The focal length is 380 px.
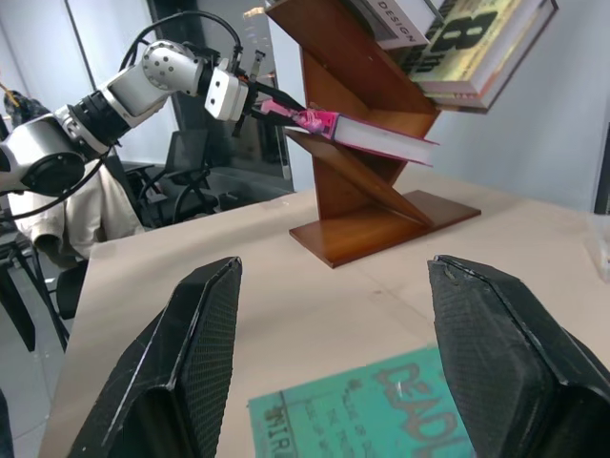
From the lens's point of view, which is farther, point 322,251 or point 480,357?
point 322,251

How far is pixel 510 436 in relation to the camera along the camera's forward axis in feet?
0.210

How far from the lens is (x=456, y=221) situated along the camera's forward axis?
1.892 feet

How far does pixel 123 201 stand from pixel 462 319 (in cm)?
160.8

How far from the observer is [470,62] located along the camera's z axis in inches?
16.86

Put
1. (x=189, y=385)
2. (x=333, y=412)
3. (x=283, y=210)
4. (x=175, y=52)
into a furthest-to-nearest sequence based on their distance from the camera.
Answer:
1. (x=283, y=210)
2. (x=175, y=52)
3. (x=333, y=412)
4. (x=189, y=385)

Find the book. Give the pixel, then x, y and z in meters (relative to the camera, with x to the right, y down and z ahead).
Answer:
(367, 133), at (0.078, -0.111, 0.436)

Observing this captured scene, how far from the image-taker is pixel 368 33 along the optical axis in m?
0.437

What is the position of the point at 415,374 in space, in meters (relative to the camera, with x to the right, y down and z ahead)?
(0.094, 0.118, 0.306)

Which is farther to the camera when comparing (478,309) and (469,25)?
(469,25)

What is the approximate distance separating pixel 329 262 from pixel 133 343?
0.459 meters

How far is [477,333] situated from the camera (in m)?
0.075

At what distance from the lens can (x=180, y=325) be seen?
0.225 feet

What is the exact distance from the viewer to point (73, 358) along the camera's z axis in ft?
1.393

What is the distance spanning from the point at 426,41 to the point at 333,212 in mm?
328

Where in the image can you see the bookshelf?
[363,209]

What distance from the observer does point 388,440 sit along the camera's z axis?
25.3 cm

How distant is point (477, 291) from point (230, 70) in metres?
0.409

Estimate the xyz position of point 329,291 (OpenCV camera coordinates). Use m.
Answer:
(0.036, 0.077, 0.464)
